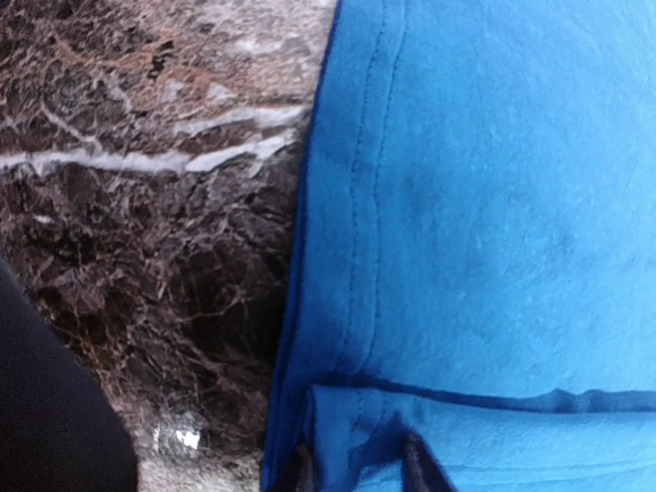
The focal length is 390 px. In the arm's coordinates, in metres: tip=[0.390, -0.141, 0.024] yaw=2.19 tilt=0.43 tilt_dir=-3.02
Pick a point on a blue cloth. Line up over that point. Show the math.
Blue cloth: pixel (504, 296)
Spot straight below the gripper: (359, 450)
Gap right in the picture: about 0.044 m
Gap up in the picture: about 0.039 m
Picture right, in the arm's axes = (cos(yaw), sin(yaw)) = (cos(2.19), sin(2.19)) = (-0.580, 0.814)
Picture up, in the arm's axes = (-sin(yaw), cos(yaw)) = (-0.814, -0.580)
Move = gap right * picture right + gap up * picture up = 0.044 * (-0.580, 0.814) + 0.039 * (-0.814, -0.580) = (-0.057, 0.013) m
Target = tip + move = (0.390, -0.141) + (-0.057, 0.013) = (0.333, -0.128) m
Distance to move = sqrt((-0.057)^2 + 0.013^2) = 0.058 m
Lined up before moving (within 0.02 m)? 0.058 >= 0.02, so no
